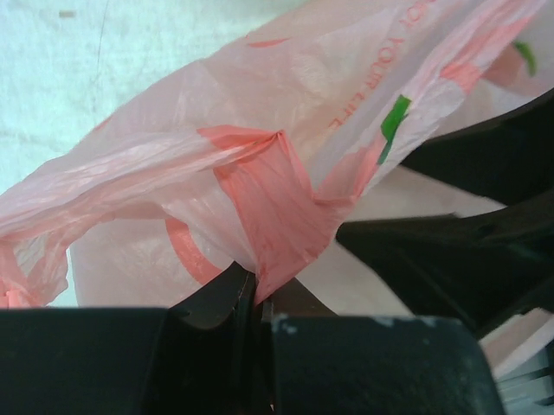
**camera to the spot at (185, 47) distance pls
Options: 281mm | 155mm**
281mm

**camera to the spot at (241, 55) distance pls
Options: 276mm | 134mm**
276mm

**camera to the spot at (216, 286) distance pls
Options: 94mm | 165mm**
94mm

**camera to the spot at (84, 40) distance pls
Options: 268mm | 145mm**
268mm

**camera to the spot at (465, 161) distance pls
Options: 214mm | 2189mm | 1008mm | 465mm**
214mm

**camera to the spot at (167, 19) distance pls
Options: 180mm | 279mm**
279mm

